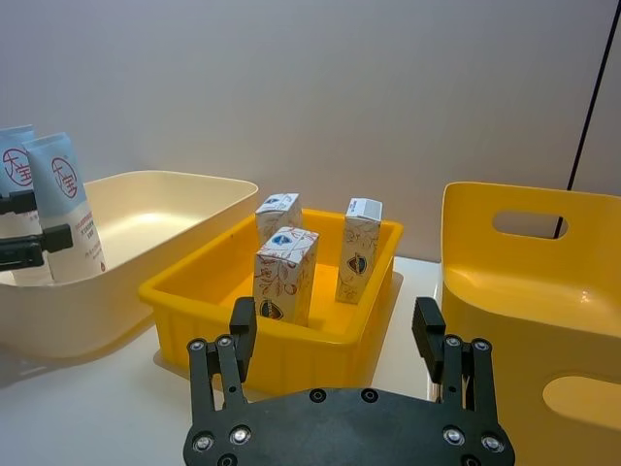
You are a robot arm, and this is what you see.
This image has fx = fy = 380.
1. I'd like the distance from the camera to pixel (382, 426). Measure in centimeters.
10.8
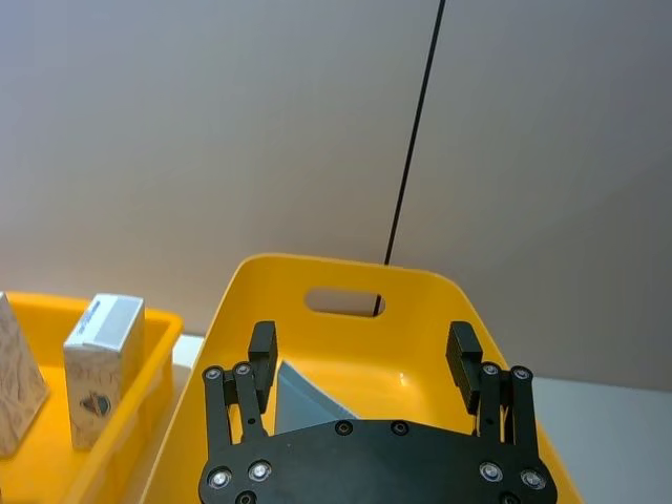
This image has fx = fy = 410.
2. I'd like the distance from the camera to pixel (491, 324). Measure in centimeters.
43.5
